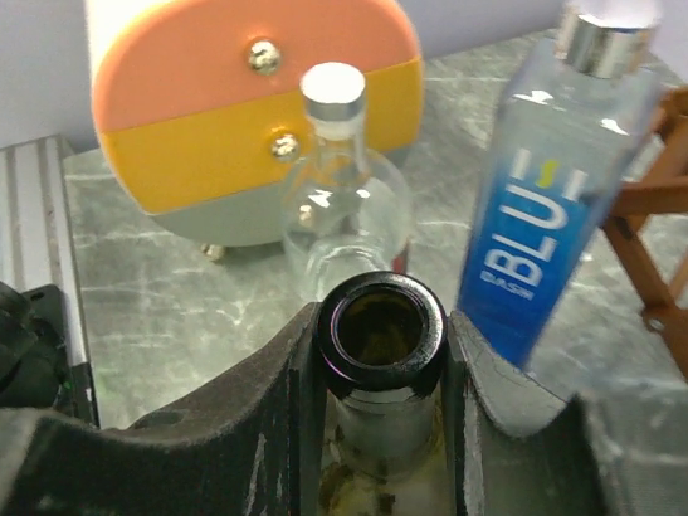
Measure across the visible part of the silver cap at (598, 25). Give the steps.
Real size ~ 3.2 cm
Opposite edges: (564, 14), (648, 42)
Size in pixels = sqrt((648 - 564)**2 + (42 - 14)**2) = 89 px
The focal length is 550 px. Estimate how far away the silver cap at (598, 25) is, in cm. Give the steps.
Distance from the camera = focal length * real size / size in pixels = 550 * 3.2 / 89 = 19.8 cm
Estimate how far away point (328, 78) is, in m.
0.287
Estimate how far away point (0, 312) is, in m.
0.318
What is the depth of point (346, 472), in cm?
17.7
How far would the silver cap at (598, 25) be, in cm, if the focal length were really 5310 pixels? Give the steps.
Distance from the camera = focal length * real size / size in pixels = 5310 * 3.2 / 89 = 190.9 cm
